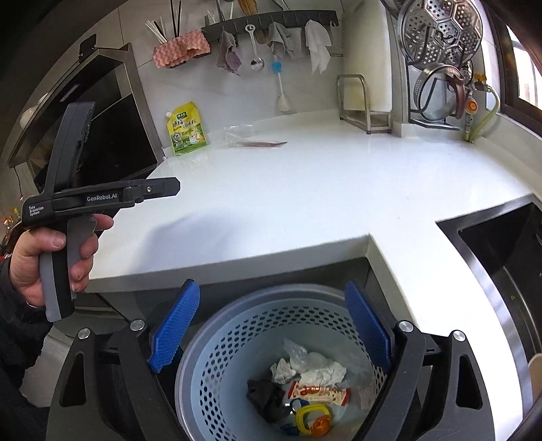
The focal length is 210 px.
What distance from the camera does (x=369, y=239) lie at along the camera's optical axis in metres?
0.21

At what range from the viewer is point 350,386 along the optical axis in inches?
11.19

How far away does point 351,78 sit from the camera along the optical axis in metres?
0.45

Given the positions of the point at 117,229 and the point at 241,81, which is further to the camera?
the point at 241,81

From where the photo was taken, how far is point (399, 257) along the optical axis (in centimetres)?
17.8

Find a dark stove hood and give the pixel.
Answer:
[102,129]

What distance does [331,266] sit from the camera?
0.816 ft

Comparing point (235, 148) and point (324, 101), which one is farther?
point (324, 101)

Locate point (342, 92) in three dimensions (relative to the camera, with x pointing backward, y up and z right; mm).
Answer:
(-554, 463, 237)

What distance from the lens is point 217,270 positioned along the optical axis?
23.2 cm

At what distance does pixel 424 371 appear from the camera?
0.159ft

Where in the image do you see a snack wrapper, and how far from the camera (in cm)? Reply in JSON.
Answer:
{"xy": [318, 394], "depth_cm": 31.0}

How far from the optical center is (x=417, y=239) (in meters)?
0.19

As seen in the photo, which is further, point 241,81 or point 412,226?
point 241,81

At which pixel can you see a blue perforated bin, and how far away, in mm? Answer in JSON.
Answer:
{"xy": [237, 339], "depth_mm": 279}

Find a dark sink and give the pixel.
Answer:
[501,244]

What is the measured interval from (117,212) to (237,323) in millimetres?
412

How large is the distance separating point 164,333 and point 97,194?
123 millimetres

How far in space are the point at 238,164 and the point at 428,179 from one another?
0.38 m

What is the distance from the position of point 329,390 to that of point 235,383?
183 mm

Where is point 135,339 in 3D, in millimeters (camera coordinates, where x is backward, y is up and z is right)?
(-60, -42, -53)
